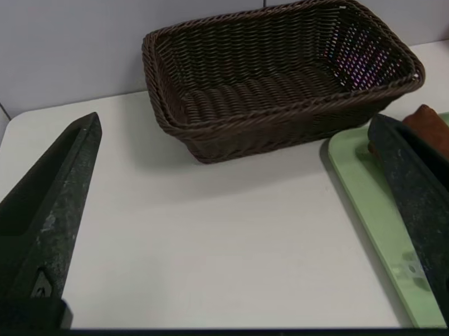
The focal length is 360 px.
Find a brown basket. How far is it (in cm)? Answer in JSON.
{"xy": [271, 76], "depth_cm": 53.5}
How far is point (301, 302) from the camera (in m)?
0.327
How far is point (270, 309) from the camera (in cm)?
32.6
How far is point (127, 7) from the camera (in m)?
0.462
